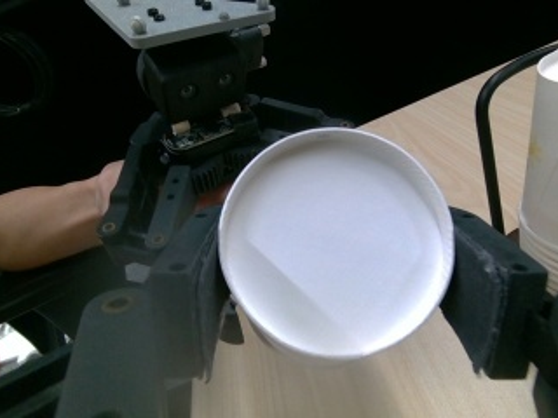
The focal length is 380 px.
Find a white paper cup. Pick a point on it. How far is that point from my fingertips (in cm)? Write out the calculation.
Where the fingertips would meet: at (325, 230), depth ≈ 11.2 cm
White paper cup: at (335, 223), depth ≈ 8.5 cm
Ahead = object depth - fingertip depth = 8.5 - 11.2 = -2.7 cm
Right of the fingertips ≈ 0.0 cm
Down from the fingertips ≈ -0.3 cm
Straight-line distance = √(ahead² + right² + down²) = √((-2.7)² + 0.0² + (-0.3)²) = 2.7 cm
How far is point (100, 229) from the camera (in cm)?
15.5
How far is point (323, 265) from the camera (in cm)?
8.3
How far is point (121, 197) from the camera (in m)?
0.157
